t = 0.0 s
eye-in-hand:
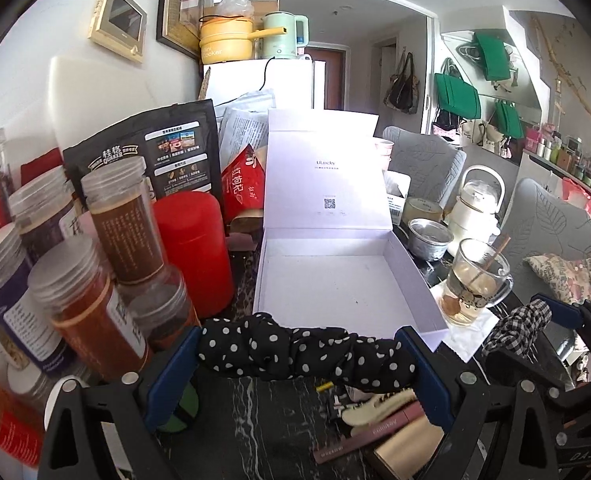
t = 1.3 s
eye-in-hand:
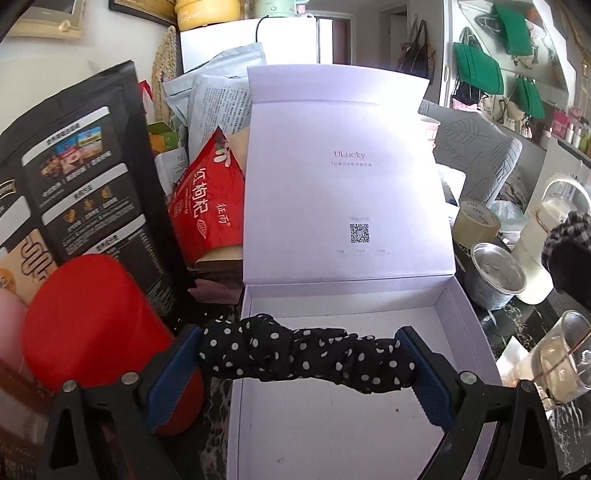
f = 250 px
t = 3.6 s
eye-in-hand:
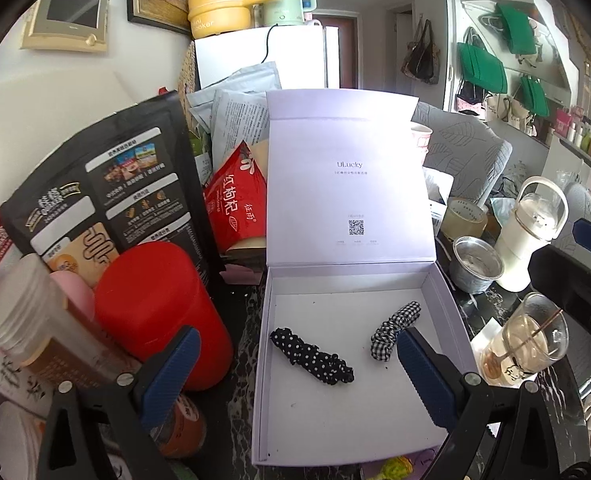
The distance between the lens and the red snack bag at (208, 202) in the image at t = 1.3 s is 24.1 centimetres.
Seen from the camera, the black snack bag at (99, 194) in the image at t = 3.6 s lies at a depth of 17.9 centimetres.
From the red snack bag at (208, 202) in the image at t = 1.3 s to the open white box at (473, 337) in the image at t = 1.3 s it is 30.1 centimetres.
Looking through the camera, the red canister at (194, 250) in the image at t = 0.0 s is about 24.9 centimetres away.
